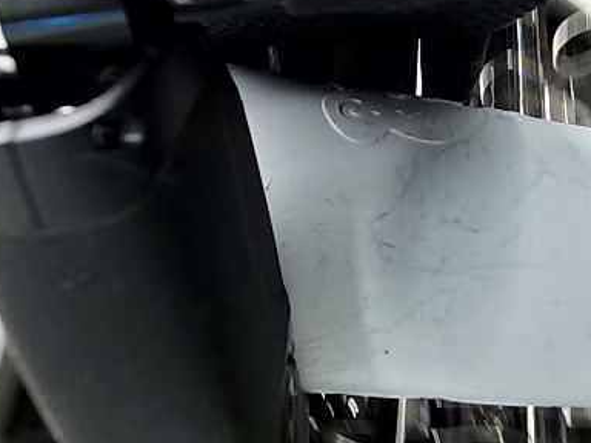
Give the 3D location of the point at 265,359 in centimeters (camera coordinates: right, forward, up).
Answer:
(-0.4, 7.6, -2.1)

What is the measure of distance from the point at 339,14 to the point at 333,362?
2.46 inches

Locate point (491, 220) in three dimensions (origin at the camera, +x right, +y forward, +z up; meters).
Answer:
(0.038, 0.087, 0.000)

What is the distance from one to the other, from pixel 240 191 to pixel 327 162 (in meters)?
0.022

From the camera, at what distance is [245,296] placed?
69 mm

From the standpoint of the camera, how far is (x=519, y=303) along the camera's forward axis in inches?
3.51

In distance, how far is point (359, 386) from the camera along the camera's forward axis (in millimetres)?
93

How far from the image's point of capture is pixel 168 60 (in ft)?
0.177

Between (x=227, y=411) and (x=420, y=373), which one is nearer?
(x=227, y=411)

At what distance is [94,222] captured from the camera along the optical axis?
0.166 feet

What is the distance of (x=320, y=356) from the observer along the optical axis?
8.9 centimetres

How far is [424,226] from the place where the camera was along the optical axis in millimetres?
85

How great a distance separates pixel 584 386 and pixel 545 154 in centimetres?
4.7

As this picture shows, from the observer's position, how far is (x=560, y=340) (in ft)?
0.300

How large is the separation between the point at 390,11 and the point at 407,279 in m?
0.047

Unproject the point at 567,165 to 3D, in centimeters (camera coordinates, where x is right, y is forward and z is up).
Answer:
(5.7, 9.3, 1.2)

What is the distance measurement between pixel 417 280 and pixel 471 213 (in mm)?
17

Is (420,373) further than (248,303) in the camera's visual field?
Yes

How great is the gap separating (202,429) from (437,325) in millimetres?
45

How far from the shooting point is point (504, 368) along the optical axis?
0.300 feet

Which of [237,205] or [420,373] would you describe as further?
[420,373]
